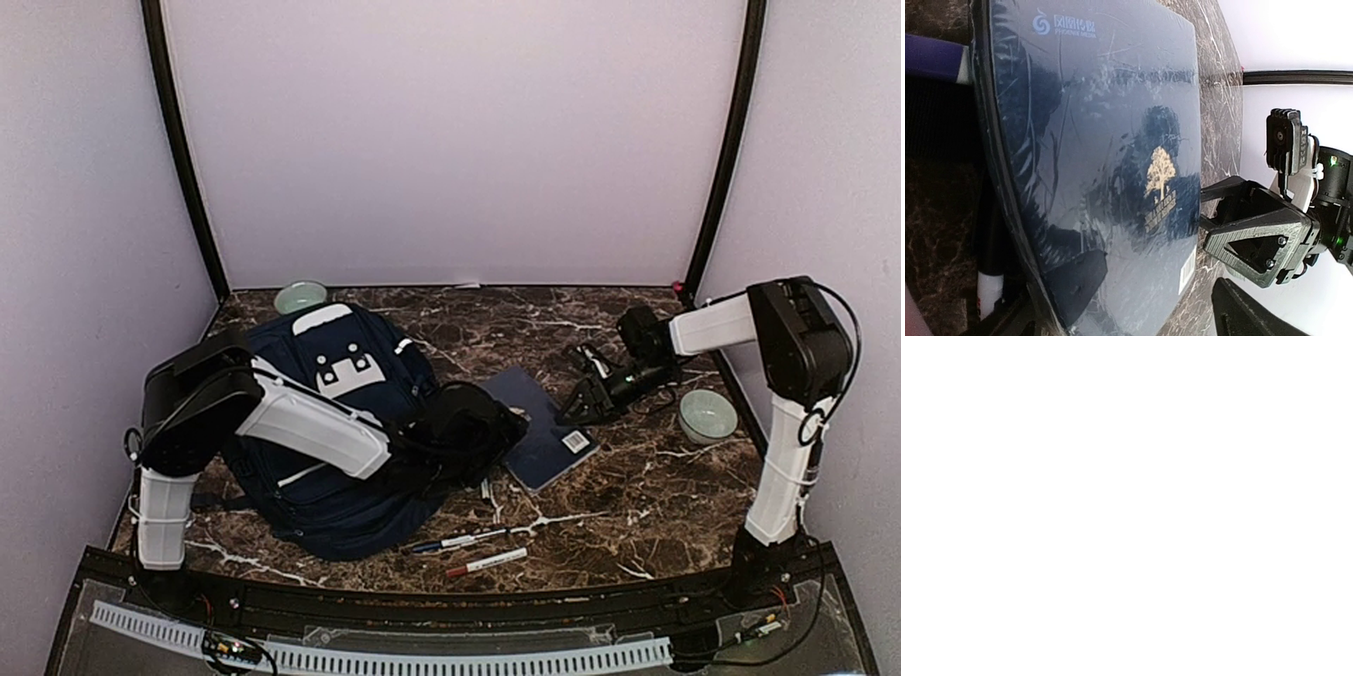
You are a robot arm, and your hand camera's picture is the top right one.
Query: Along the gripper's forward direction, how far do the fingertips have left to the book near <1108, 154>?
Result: About 0.3 in.
